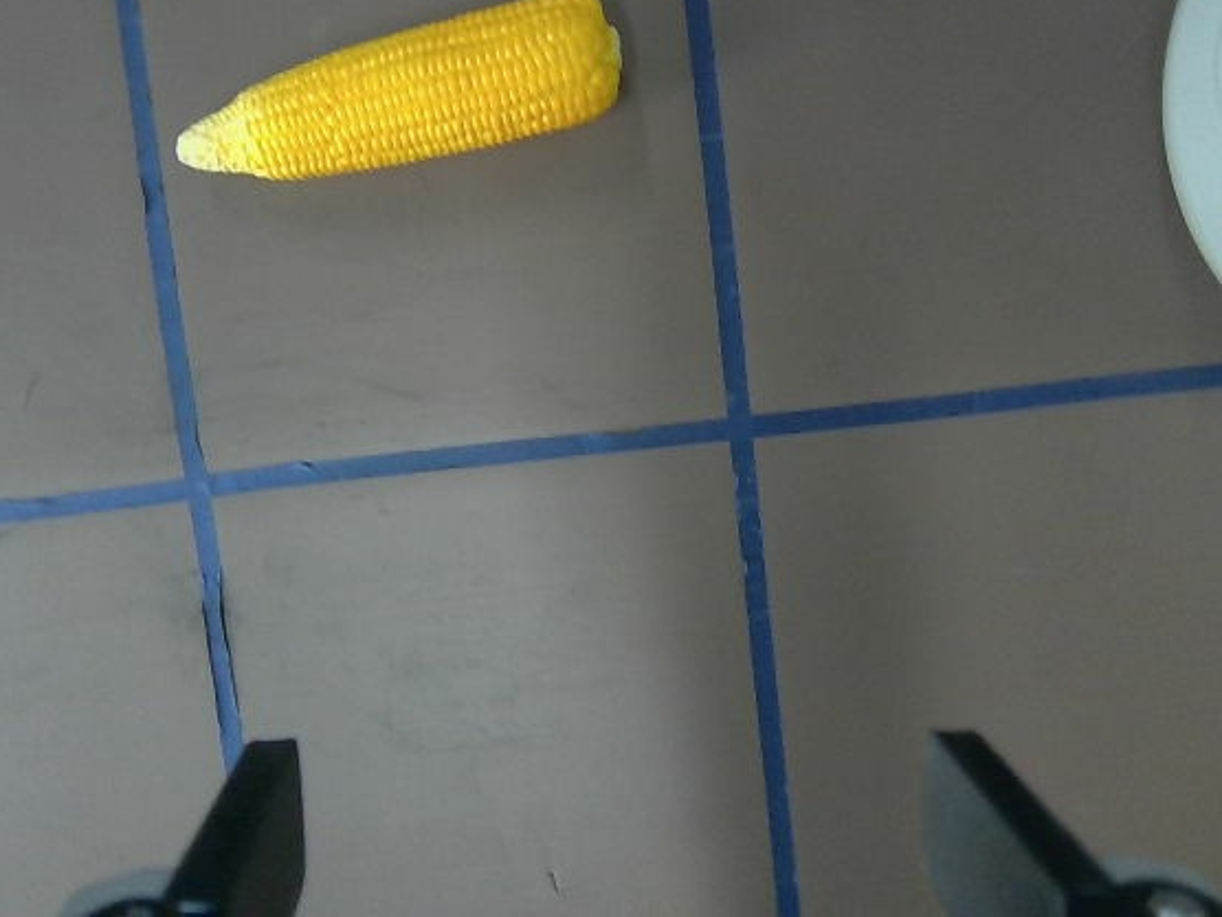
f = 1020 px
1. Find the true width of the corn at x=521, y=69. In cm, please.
4.7 cm
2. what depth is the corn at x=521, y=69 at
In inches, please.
15.0 in
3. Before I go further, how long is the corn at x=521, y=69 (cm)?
18.2 cm
